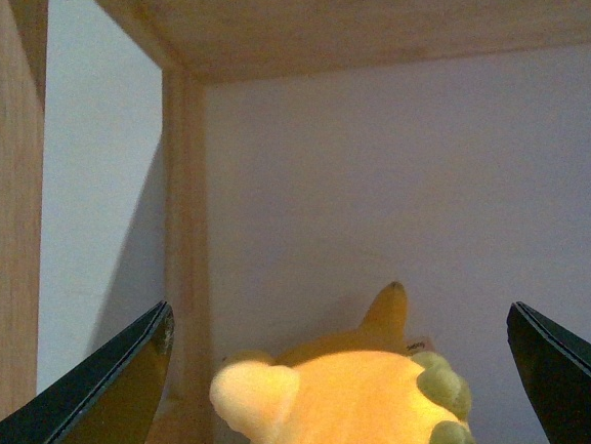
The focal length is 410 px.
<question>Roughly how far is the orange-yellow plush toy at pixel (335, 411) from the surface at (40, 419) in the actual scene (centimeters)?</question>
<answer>about 16.0 cm</answer>
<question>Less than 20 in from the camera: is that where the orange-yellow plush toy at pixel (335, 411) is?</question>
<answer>yes</answer>
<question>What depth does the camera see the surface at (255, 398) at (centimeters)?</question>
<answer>about 20.9 cm</answer>
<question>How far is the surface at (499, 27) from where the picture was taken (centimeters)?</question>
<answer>about 34.5 cm</answer>
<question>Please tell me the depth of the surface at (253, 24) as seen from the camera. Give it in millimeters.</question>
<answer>about 328 mm</answer>
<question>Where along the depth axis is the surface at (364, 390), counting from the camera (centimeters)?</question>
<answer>about 20.6 cm</answer>
